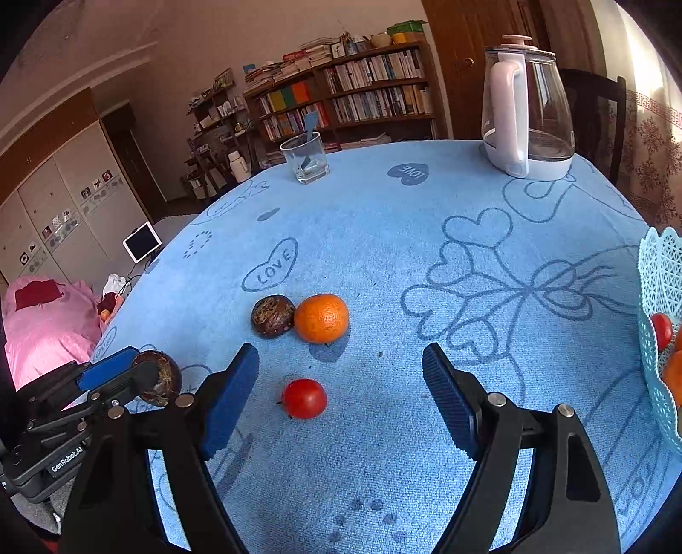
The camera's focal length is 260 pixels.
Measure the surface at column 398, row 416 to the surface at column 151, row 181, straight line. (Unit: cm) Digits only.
562.4

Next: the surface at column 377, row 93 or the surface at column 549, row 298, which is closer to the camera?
surface at column 549, row 298

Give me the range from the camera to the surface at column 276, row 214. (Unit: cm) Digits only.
36.7

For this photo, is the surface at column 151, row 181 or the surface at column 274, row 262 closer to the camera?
surface at column 274, row 262

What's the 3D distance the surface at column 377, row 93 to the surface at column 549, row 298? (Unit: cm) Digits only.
188.4

